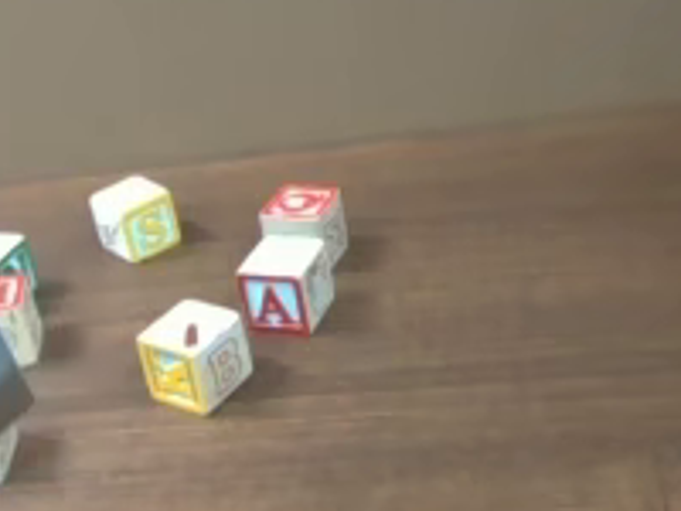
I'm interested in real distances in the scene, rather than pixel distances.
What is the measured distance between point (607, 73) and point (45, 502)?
0.38 meters

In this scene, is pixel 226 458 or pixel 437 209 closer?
pixel 226 458

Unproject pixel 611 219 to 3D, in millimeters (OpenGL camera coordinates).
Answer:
(125, 17, -512)

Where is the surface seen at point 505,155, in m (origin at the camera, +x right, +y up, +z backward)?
(0.087, 0.054, -0.585)

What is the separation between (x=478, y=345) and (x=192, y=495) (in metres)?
0.13

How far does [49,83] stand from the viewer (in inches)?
24.52

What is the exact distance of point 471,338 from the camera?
0.45 metres

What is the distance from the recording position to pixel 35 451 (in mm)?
424

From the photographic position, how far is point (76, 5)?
59.8cm

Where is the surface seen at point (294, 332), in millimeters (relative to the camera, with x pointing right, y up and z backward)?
(-19, -31, -467)

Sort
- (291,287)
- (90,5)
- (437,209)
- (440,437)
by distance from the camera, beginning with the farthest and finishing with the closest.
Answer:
(90,5) > (437,209) > (291,287) > (440,437)

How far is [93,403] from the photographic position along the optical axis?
44.5 centimetres

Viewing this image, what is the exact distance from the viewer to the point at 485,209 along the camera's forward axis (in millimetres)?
536

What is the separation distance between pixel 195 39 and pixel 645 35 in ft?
0.81

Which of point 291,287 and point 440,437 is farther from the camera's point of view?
point 291,287

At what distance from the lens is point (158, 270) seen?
533 millimetres

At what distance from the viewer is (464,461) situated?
0.39 m

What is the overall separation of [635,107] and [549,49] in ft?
0.19

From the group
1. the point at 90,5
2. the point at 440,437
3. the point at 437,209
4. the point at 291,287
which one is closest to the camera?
the point at 440,437

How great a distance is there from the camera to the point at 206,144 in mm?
638

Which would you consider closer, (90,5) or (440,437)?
(440,437)

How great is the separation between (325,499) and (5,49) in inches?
14.06

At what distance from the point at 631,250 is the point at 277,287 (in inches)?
6.15
